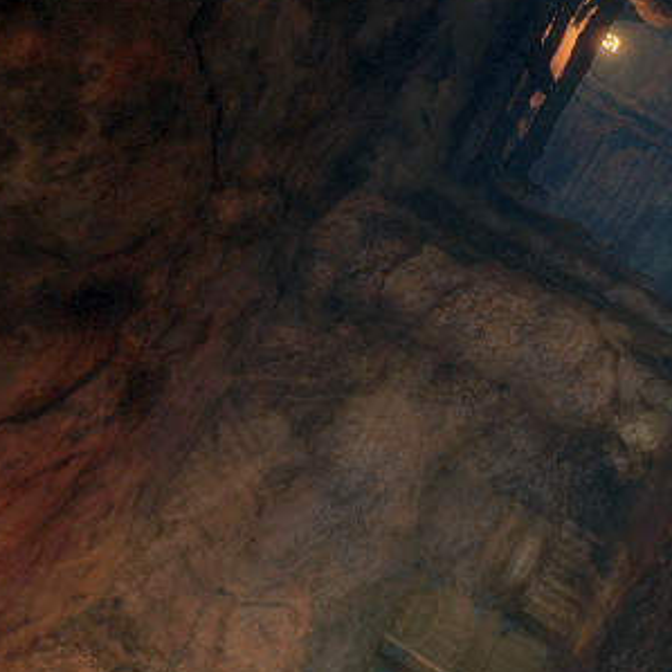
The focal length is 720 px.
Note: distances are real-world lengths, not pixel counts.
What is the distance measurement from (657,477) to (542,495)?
2416 mm

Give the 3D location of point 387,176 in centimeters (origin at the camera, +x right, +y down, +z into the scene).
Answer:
(72, -199, 925)

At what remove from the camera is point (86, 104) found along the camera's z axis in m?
4.17

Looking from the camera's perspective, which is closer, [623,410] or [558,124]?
[623,410]

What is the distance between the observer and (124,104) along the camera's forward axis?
4.33 m

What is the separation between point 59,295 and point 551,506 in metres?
7.21

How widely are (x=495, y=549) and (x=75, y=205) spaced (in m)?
5.91

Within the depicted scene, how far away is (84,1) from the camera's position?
146 inches

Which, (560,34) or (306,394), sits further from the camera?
(560,34)

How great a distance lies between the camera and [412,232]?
9.39 metres

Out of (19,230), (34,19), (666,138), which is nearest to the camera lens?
(34,19)

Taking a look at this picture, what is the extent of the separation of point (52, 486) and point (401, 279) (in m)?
4.65

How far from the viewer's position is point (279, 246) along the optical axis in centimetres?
798

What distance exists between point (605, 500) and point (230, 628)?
5.46 meters

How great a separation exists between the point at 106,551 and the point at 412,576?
13.1ft

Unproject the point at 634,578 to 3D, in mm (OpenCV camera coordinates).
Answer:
(2972, 2422, 6595)

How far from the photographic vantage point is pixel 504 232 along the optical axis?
31.0ft

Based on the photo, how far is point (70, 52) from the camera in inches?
152

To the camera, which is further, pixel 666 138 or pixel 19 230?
pixel 666 138

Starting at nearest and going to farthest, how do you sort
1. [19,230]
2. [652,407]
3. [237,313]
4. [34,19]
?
1. [34,19]
2. [19,230]
3. [237,313]
4. [652,407]

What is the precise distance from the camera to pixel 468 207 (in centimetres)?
956

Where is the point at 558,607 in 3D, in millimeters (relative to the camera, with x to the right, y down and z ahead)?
(2520, 3084, 7633)

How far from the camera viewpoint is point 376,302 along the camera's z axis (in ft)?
31.6
